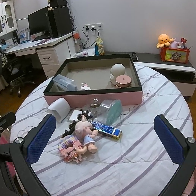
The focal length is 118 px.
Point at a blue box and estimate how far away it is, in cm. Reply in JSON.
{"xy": [106, 129], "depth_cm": 24.6}
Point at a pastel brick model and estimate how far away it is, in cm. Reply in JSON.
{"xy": [70, 147], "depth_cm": 20.0}
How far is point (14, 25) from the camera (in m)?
1.688
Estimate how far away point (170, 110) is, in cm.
27.1
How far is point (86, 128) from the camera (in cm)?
22.6
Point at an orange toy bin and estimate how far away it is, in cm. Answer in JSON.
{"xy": [175, 54], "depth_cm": 108.1}
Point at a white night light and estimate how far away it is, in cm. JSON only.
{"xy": [118, 70], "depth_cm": 35.7}
